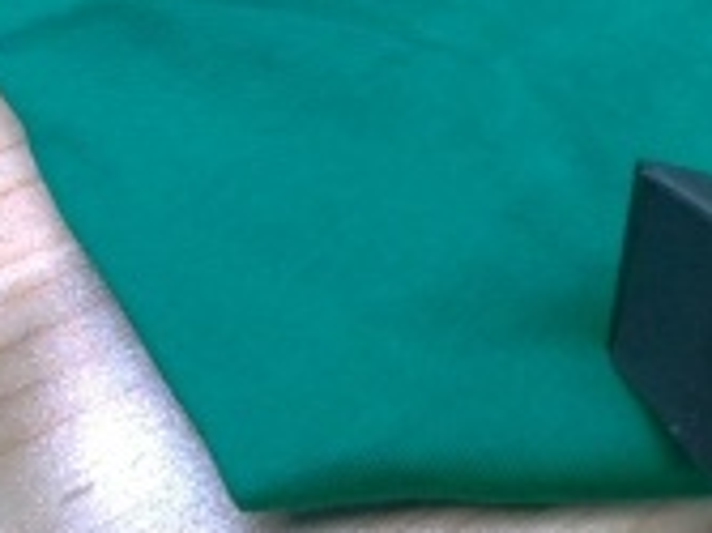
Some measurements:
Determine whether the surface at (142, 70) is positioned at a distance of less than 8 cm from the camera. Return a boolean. false
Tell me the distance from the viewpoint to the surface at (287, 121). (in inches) about 4.0 in
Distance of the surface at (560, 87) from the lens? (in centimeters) about 10.8 cm
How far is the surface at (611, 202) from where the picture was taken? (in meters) about 0.103 m
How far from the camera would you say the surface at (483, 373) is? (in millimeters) about 94 mm
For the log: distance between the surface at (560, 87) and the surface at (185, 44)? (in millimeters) about 43 mm
